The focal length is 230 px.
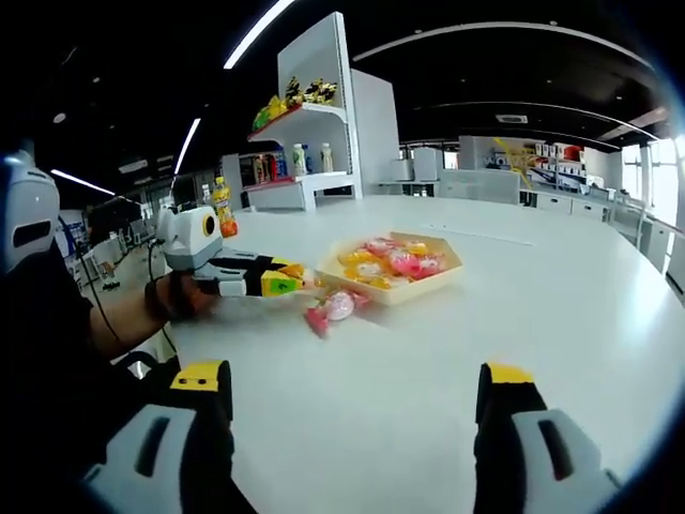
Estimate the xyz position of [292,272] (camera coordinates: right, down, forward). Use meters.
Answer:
(-0.068, 0.017, 0.252)

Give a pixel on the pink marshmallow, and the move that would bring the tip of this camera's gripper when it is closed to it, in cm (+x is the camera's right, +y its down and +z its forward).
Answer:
[332,308], offset (-3.2, -0.1, 10.7)

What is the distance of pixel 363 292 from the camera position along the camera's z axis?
0.255 m

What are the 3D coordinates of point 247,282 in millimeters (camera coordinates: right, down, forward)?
(-115, 27, 229)

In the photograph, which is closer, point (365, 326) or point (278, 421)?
point (278, 421)

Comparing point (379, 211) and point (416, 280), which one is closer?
point (416, 280)

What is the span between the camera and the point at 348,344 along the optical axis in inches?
8.12

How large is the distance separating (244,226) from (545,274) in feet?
3.340

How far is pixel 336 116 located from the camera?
40.89 inches

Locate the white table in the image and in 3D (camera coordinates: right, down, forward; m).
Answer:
[514, 311], at (0.189, 0.062, 0.207)

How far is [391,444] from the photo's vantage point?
0.105 metres

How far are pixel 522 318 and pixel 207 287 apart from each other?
358 mm

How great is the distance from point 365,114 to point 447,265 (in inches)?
120.83

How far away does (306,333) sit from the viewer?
226mm

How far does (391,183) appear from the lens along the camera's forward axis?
2707 mm

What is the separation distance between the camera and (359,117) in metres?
2.553

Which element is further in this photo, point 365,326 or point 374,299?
point 374,299

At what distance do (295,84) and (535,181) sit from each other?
7105 millimetres

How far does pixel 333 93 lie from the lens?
1031mm

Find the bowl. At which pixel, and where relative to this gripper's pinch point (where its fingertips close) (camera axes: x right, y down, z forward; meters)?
[415,290], offset (0.061, -0.018, 0.120)
